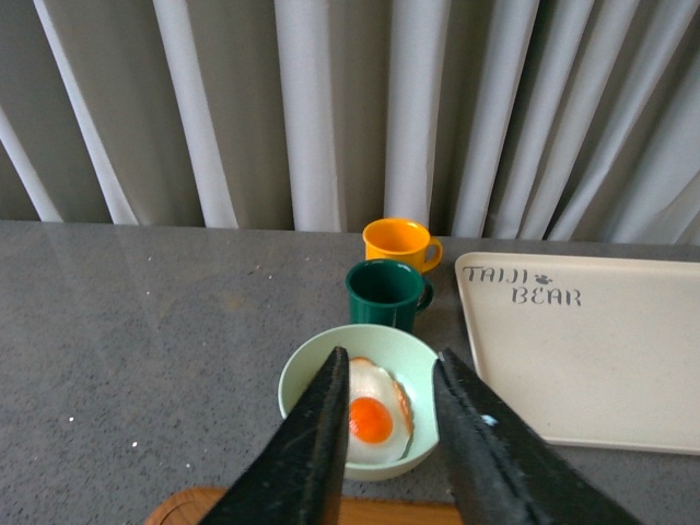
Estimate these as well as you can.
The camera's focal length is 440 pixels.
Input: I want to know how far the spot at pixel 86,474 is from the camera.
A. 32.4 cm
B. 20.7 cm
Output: A
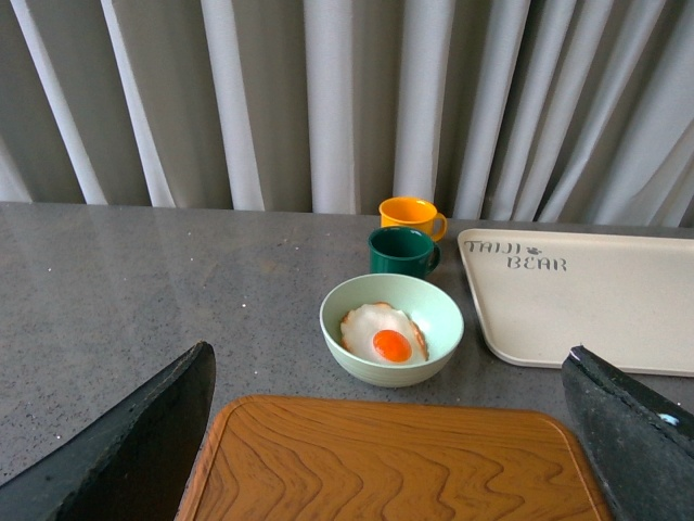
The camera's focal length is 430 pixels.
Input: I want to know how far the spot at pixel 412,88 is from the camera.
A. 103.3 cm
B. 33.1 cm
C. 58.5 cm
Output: C
